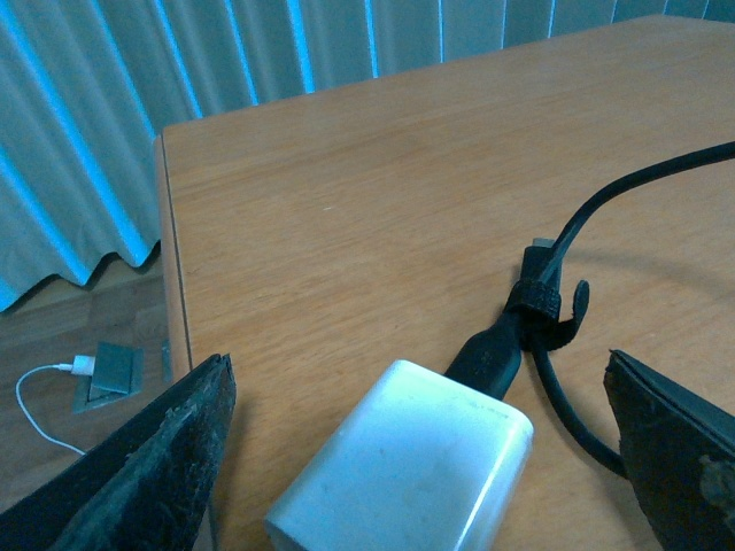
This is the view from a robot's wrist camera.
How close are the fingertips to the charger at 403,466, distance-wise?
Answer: 0.019m
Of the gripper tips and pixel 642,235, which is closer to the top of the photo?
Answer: pixel 642,235
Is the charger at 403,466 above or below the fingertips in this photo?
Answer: below
